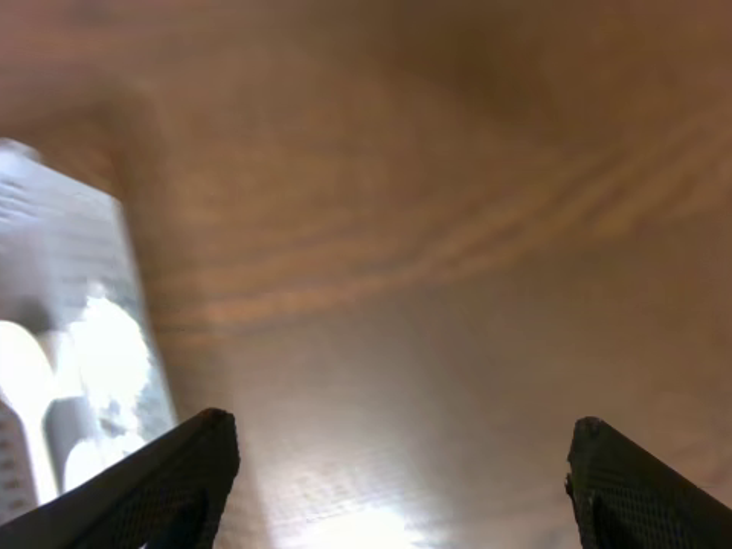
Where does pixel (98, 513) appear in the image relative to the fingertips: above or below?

Pixel (98, 513) appears below the fingertips in the image.

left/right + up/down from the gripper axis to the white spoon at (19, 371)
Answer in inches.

The sideways and vertical offset from the gripper's axis to the white spoon at (19, 371) is 10.5 in to the left and 5.2 in down.

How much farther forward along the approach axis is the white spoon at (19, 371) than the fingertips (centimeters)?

Roughly 20.8 cm ahead of the tips.

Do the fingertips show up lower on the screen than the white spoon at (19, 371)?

Yes.

